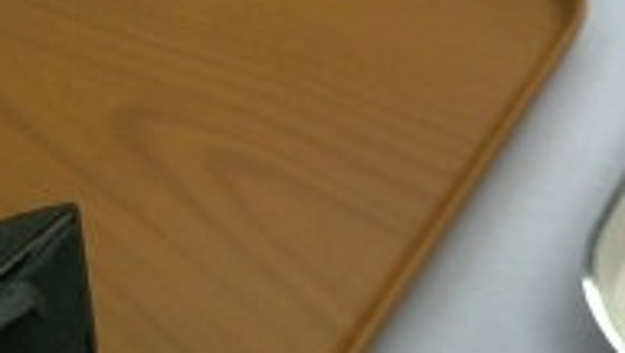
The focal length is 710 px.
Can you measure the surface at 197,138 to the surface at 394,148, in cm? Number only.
6.0
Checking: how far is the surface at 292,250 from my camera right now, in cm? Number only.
19.0
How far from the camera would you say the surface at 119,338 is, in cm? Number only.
18.3
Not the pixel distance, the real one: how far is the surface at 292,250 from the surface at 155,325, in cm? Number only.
3.9
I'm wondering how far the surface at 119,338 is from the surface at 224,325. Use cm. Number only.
2.7
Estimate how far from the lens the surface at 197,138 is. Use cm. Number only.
21.9
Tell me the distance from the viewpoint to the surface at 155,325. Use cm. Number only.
18.3
